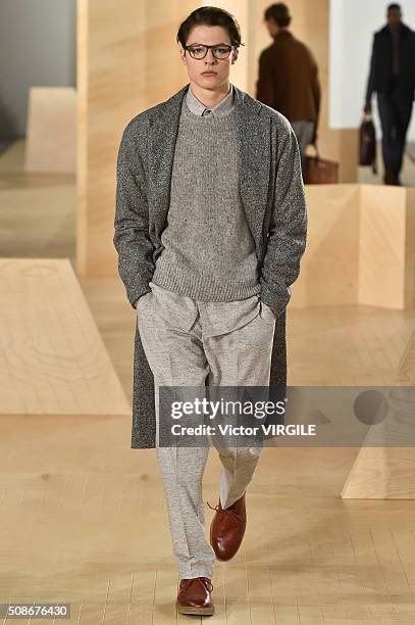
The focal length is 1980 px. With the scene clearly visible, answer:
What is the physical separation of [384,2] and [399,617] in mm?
7050

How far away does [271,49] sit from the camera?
12.1 metres

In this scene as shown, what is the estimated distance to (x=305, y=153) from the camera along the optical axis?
482 inches

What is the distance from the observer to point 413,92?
12.1 metres

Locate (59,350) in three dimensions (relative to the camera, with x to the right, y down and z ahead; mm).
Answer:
(-613, 158, 8190)

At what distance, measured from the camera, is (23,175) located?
2186cm

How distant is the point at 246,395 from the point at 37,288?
3047 millimetres

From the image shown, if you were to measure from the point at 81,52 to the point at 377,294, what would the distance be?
8.50 ft

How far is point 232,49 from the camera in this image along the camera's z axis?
16.4ft

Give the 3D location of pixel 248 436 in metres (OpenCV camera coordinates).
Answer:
(0.11, 0.34, 5.38)

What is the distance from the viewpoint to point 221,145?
507cm

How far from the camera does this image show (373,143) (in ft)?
39.7

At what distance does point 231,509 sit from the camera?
5727 mm

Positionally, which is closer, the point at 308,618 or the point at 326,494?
the point at 308,618

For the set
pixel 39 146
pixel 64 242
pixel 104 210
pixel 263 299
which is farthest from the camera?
pixel 39 146

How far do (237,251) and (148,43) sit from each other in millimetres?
7834

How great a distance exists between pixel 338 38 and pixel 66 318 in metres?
4.38

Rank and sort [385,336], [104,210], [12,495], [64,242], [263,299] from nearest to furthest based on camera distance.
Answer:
[263,299] → [12,495] → [385,336] → [104,210] → [64,242]

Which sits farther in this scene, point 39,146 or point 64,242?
point 39,146

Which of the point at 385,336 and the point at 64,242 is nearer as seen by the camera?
the point at 385,336

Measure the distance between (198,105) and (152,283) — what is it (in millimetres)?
488

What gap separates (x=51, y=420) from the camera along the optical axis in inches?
317

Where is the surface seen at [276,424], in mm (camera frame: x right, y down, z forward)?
(195, 315, 5567)
